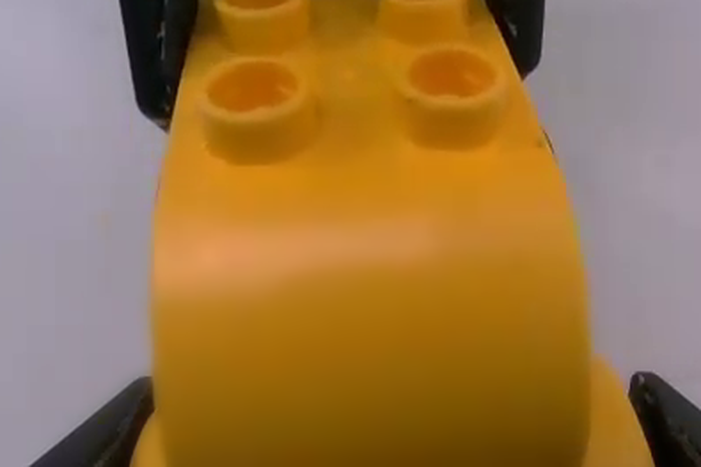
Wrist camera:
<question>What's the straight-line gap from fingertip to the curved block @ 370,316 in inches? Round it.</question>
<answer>I estimate 2 in.</answer>
